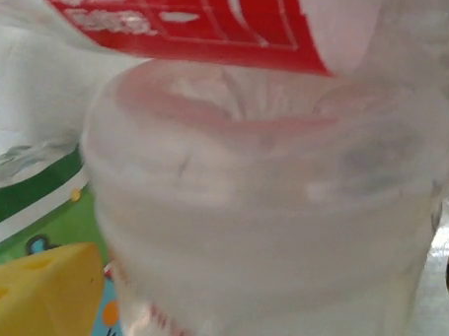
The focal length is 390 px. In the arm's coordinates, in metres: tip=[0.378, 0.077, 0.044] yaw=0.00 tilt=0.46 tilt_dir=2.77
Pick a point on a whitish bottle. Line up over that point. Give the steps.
Whitish bottle: pixel (272, 175)
Spot straight below the gripper: (301, 224)
Error right in the picture ≈ -0.009 m
Error up in the picture ≈ 0.013 m
Picture right, in the arm's axes = (cos(yaw), sin(yaw)) = (cos(0.00), sin(0.00)) = (1.000, 0.000)
Picture up, in the arm's axes = (-sin(yaw), cos(yaw)) = (0.000, 1.000)
Move = error right × picture right + error up × picture up = -0.009 × (1.000, 0.000) + 0.013 × (0.000, 1.000) = (-0.009, 0.013) m
New position = tip + move = (0.378, 0.077) + (-0.009, 0.013) = (0.369, 0.090) m
Length of the move = √((-0.009)² + 0.013²) = 0.016 m
Lined up before moving (within 0.02 m)? 0.016 < 0.02, so yes
